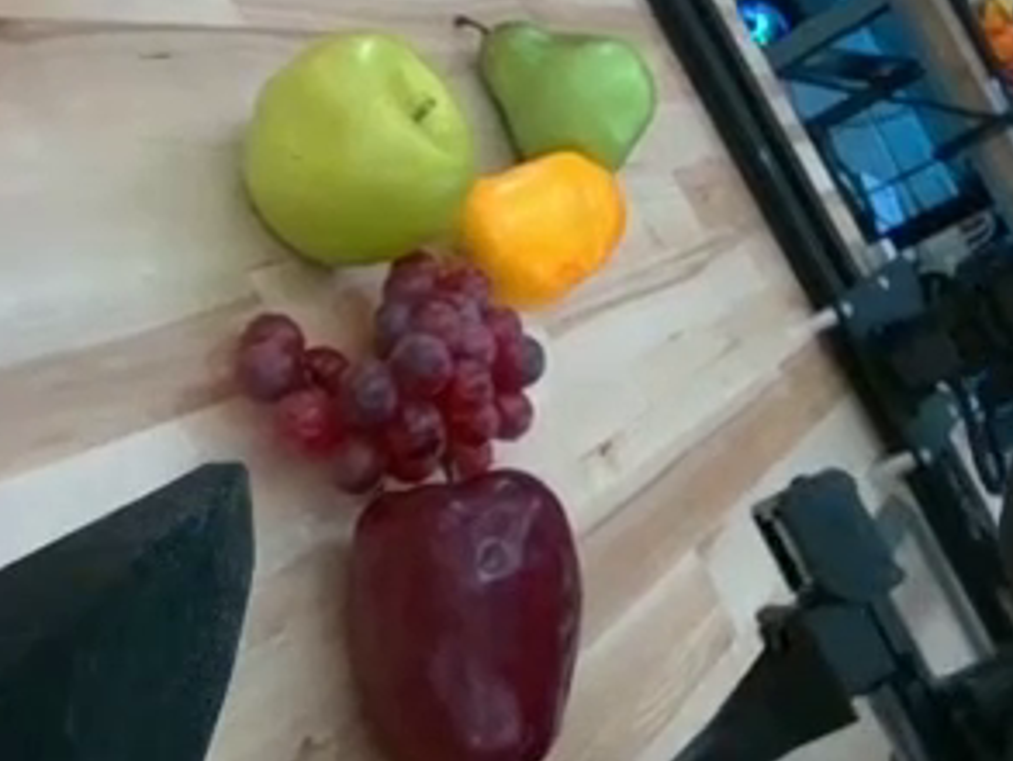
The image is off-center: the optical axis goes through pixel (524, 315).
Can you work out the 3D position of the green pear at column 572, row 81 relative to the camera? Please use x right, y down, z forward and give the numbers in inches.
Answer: (0.8, -4.2, 20.0)
